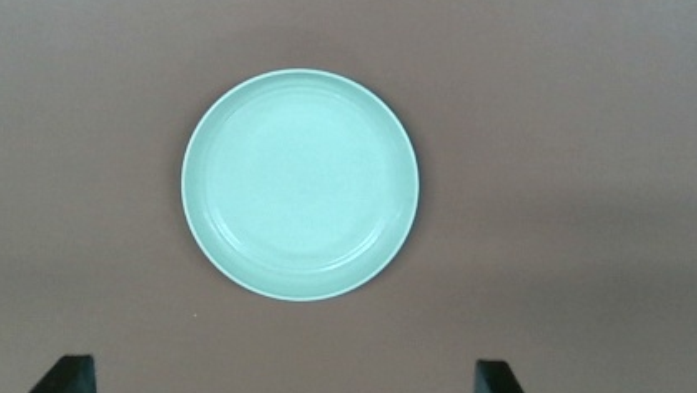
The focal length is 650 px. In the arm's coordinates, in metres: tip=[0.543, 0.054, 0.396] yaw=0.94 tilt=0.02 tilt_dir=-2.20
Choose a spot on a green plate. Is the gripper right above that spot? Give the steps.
Green plate: pixel (301, 165)
Where the gripper would land: (325, 155)
Gap right in the image: about -0.021 m
Gap up in the image: about -0.008 m
Image right, in the arm's axes = (cos(yaw), sin(yaw)) = (cos(0.94), sin(0.94)) = (0.590, 0.808)
Image up, in the arm's axes = (-sin(yaw), cos(yaw)) = (-0.808, 0.590)
Move = gap right * image right + gap up * image up = -0.021 * (0.590, 0.808) + (-0.008) * (-0.808, 0.590) = (-0.006, -0.022) m
Target = tip + move = (0.543, 0.054) + (-0.006, -0.022) = (0.537, 0.032) m
Length of the move = sqrt((-0.006)^2 + (-0.022)^2) = 0.023 m
Lined up (within 0.02 m)? 0.023 >= 0.02, so no
